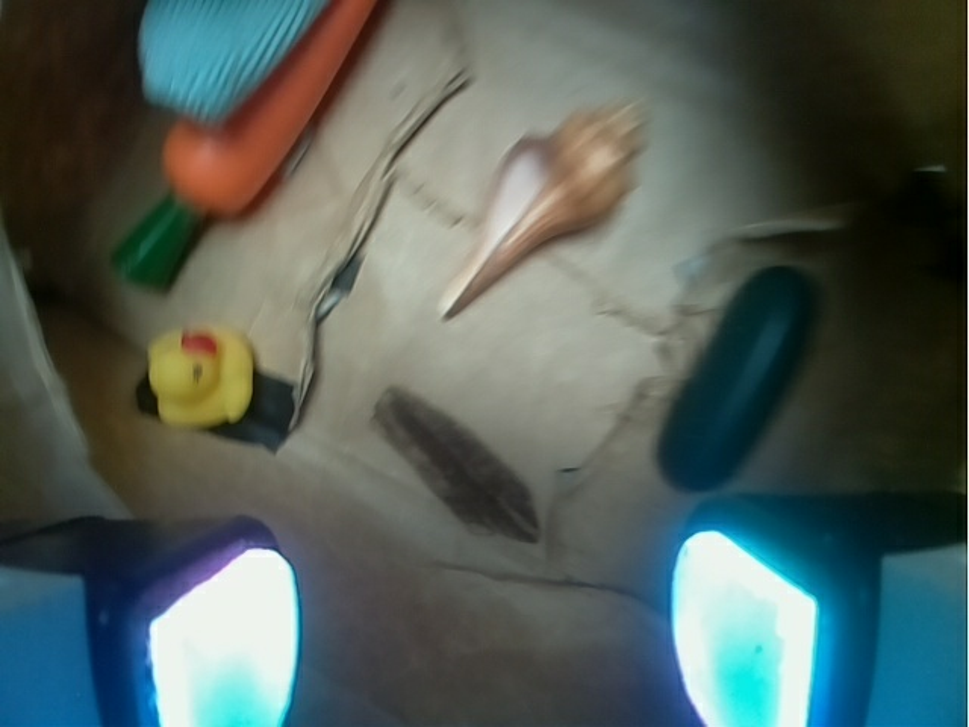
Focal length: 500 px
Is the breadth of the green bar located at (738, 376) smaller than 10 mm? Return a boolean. False
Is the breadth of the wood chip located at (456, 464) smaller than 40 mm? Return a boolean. True
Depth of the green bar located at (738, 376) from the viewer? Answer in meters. 0.140 m.
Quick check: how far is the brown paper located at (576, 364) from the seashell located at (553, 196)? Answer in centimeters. 5.4 cm.
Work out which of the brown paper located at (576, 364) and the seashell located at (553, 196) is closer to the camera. The seashell.
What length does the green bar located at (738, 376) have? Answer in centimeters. 7.4 cm.
